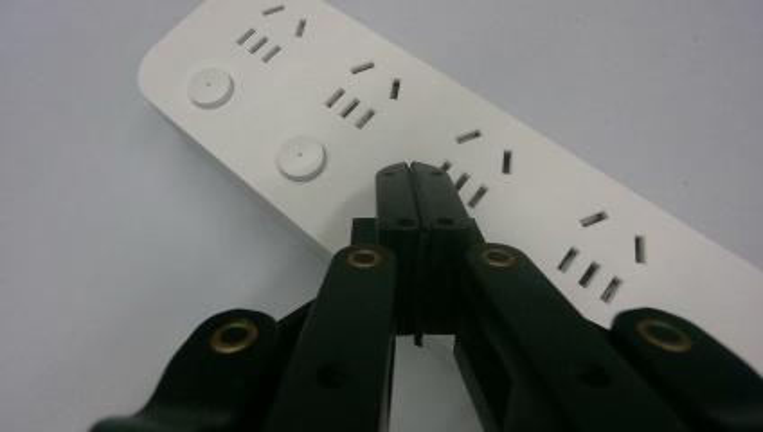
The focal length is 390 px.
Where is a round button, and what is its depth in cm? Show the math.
Pixel: (211, 87)
Opposite edges: (195, 103), (225, 72)
Span in the image = √((225 − 195)² + (103 − 72)²) = 43 px
Physical span ≈ 1.4 cm
Depth = focal length × physical span ÷ span in the image = 390 × 1.4 ÷ 43 = 12.7 cm
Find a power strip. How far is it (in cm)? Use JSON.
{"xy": [310, 105], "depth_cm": 12.4}
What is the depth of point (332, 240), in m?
0.11
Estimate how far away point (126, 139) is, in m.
0.16
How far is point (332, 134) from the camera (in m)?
0.12
